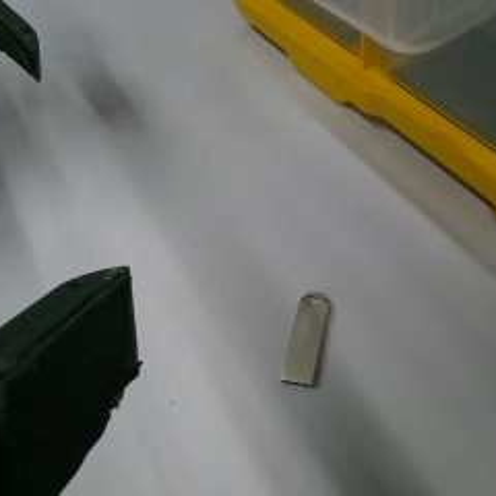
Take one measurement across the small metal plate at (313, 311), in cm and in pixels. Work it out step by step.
True span ~ 3.9 cm
Edge pixels: (296, 384), (317, 293)
Span in the image = sqrt((317 - 296)**2 + (384 - 293)**2) = 93 px
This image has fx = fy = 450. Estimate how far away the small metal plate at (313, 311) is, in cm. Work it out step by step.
Depth = focal length * true span / span in the image = 450 * 3.9 / 93 = 18.9 cm
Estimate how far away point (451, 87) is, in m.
0.20
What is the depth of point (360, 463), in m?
0.15
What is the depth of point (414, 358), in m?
0.17
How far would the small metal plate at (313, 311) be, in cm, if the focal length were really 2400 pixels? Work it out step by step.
Depth = focal length * true span / span in the image = 2400 * 3.9 / 93 = 100.6 cm
